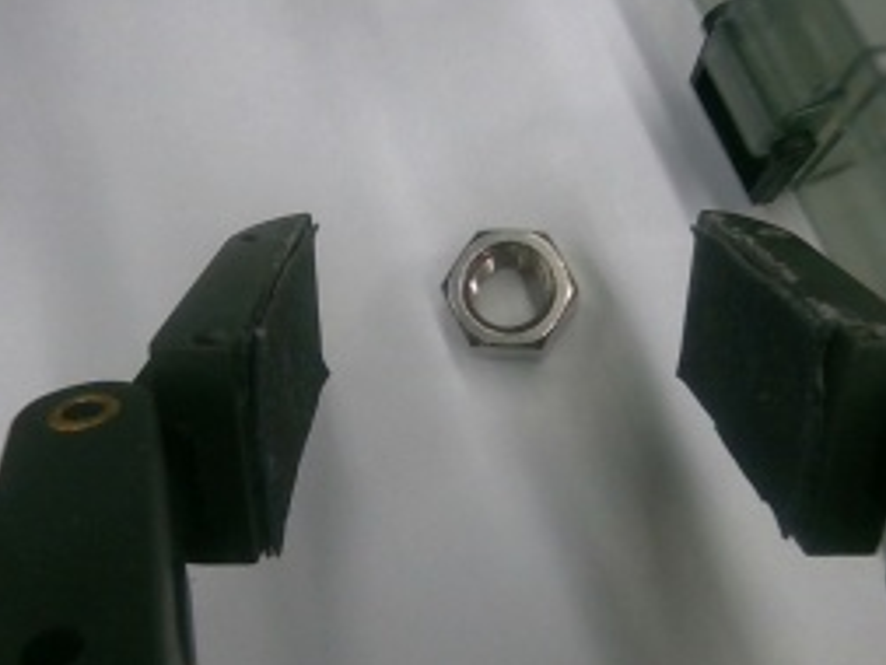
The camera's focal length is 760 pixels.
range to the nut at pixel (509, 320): 0.135 m
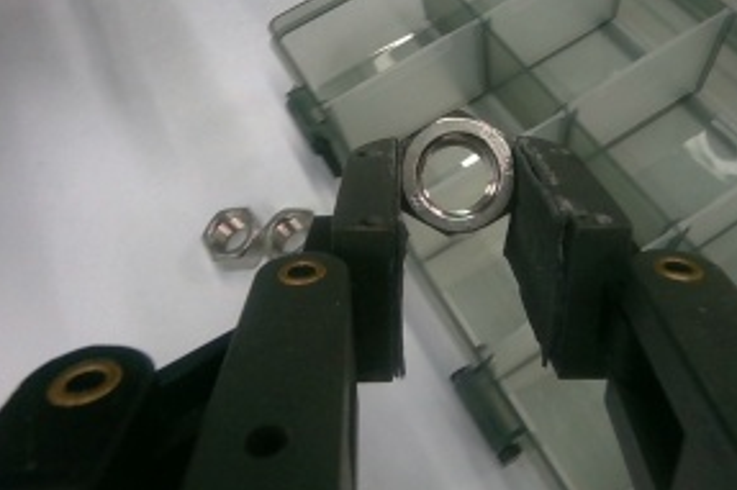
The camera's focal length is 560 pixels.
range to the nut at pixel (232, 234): 0.204 m
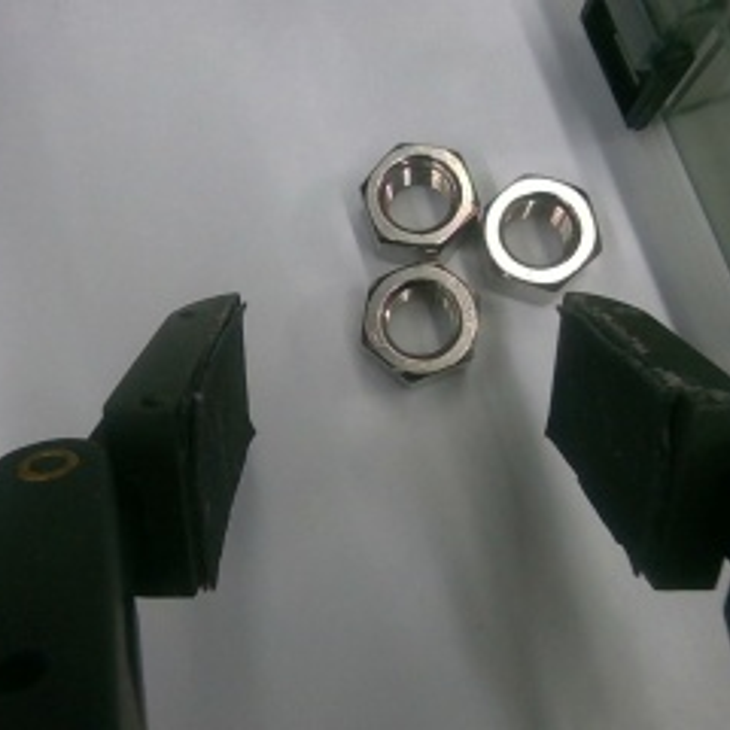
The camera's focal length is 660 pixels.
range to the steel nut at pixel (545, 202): 0.125 m
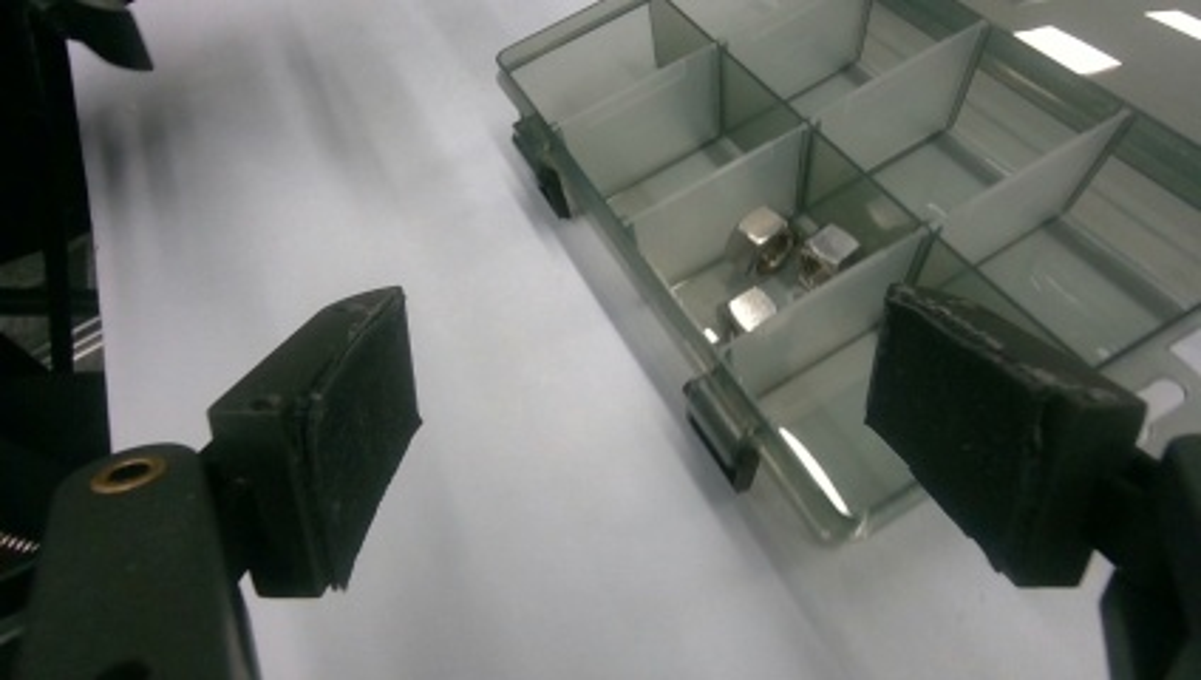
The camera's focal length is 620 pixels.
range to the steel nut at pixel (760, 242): 0.188 m
